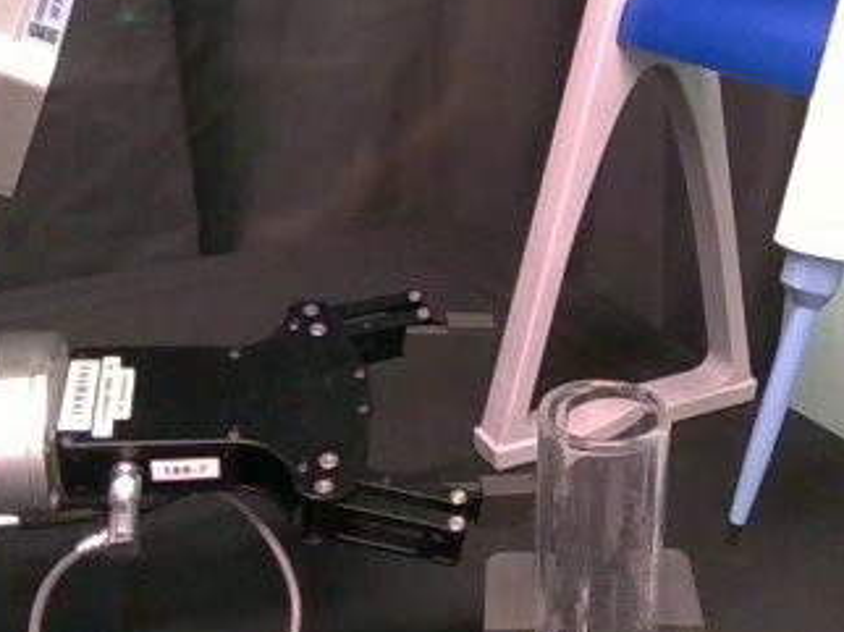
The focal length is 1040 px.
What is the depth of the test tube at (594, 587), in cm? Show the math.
Actual size ≈ 1.6 cm
Edges: (538, 587), (656, 587)
Apparent size = 656 - 538 = 118 px
Distance = focal length * actual size / apparent size = 1040 * 1.6 / 118 = 14.1 cm
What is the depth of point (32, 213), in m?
0.711
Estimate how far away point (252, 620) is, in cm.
40.6
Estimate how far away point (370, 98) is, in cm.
79.6
